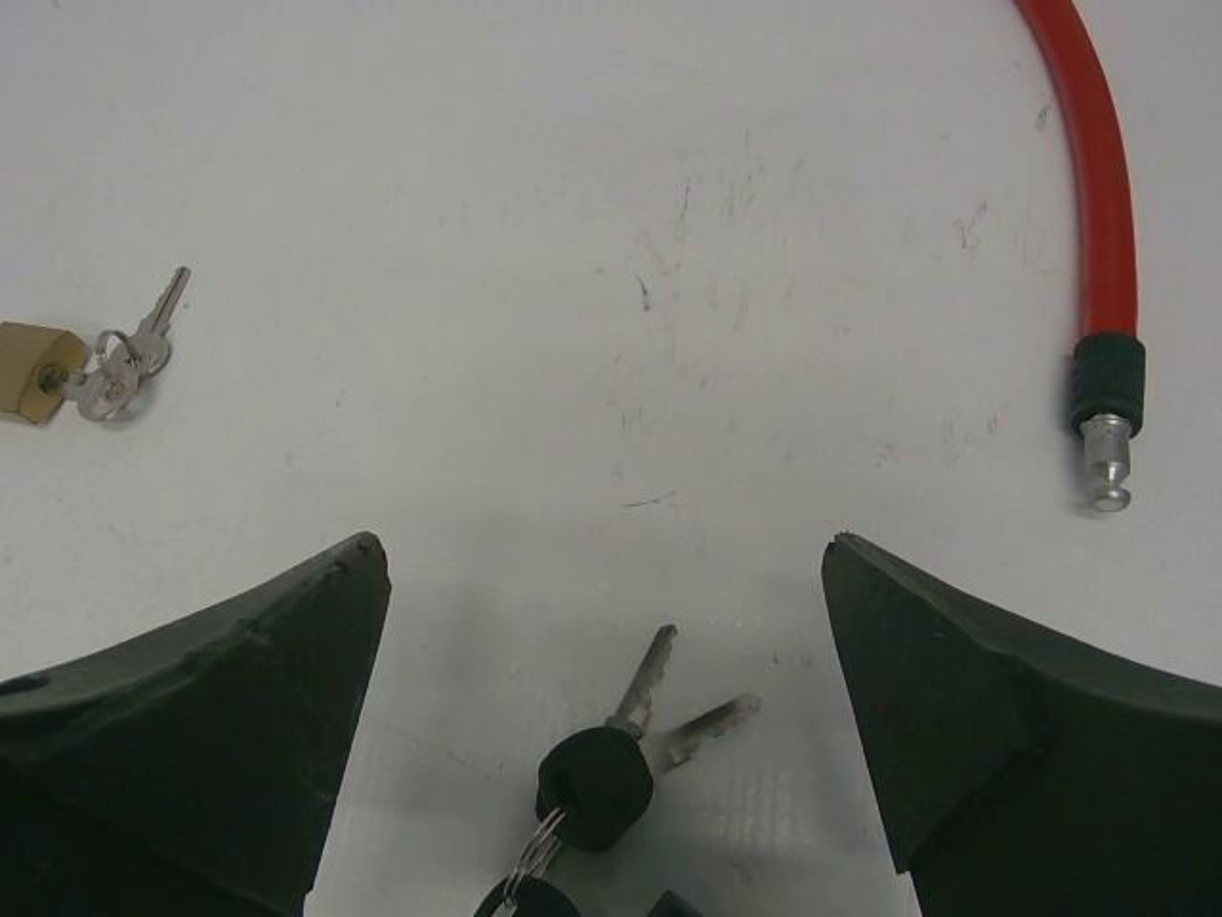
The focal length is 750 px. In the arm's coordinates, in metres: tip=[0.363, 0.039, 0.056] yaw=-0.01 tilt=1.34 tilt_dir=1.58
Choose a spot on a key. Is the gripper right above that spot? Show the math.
Key: pixel (596, 778)
Where the gripper would land: (623, 608)
Gap right in the image ≈ -0.005 m
Gap up in the image ≈ -0.041 m
Image right, in the arm's axes = (cos(yaw), sin(yaw)) = (cos(-0.01), sin(-0.01)) = (1.000, -0.010)
Image up, in the arm's axes = (-sin(yaw), cos(yaw)) = (0.010, 1.000)
Move = gap right · image right + gap up · image up = -0.005 · (1.000, -0.010) + (-0.041) · (0.010, 1.000) = (-0.005, -0.041) m
Goal = tip + move = (0.363, 0.039) + (-0.005, -0.041) = (0.358, -0.002) m
Length of the move = √((-0.005)² + (-0.041)²) = 0.041 m
Lined up (within 0.02 m)? 0.041 ≥ 0.02, so no
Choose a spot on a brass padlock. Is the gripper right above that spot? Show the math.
Brass padlock: pixel (41, 358)
Where the gripper would land: (623, 608)
Gap right in the image ≈ -0.173 m
Gap up in the image ≈ 0.074 m
Image right, in the arm's axes = (cos(yaw), sin(yaw)) = (cos(-0.01), sin(-0.01)) = (1.000, -0.010)
Image up, in the arm's axes = (-sin(yaw), cos(yaw)) = (0.010, 1.000)
Move = gap right · image right + gap up · image up = -0.173 · (1.000, -0.010) + 0.074 · (0.010, 1.000) = (-0.172, 0.076) m
Goal = tip + move = (0.363, 0.039) + (-0.172, 0.076) = (0.191, 0.115) m
Length of the move = √((-0.172)² + 0.076²) = 0.188 m
Lined up (within 0.02 m)? 0.188 ≥ 0.02, so no
